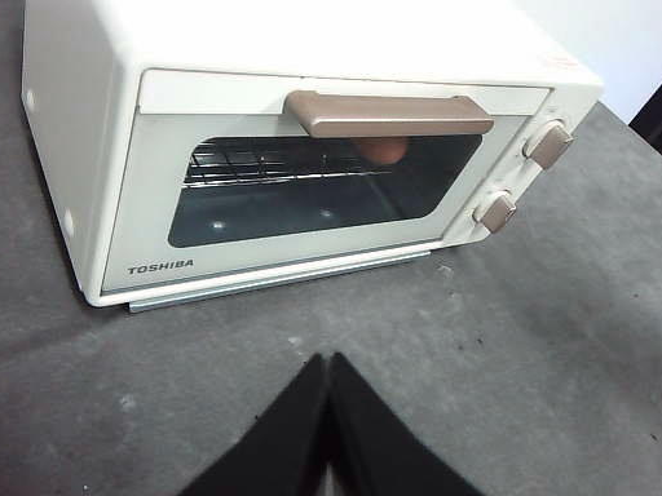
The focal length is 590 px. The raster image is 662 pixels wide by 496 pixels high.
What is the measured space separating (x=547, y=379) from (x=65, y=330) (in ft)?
1.248

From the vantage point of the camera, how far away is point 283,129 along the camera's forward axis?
1.042ft

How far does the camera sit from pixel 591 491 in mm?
443

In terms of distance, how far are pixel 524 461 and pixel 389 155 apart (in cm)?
24.5

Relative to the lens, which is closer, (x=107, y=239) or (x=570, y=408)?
(x=107, y=239)

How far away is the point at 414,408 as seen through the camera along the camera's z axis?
1.418 feet

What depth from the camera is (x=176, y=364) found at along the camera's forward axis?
1.264ft

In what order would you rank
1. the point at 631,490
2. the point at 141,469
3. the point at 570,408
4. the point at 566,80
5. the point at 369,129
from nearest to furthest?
the point at 369,129 → the point at 141,469 → the point at 566,80 → the point at 631,490 → the point at 570,408

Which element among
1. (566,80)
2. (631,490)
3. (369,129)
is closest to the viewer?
(369,129)

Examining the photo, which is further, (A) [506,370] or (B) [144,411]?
(A) [506,370]

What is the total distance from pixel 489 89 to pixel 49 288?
0.315 meters

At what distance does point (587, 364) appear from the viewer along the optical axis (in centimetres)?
53.9

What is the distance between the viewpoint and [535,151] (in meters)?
0.460

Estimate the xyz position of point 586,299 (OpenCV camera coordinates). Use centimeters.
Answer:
(26.3, 5.2, 61.0)

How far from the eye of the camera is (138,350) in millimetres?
382

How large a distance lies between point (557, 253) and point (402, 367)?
0.944ft

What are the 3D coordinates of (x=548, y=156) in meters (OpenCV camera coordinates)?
(0.171, -0.072, 0.461)

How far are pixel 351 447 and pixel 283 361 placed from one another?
340mm

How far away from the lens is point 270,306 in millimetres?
448

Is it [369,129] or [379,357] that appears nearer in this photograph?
[369,129]

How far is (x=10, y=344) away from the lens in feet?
1.159

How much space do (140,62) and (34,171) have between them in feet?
0.837

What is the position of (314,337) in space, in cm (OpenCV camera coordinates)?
(-1.2, 6.7, 44.3)
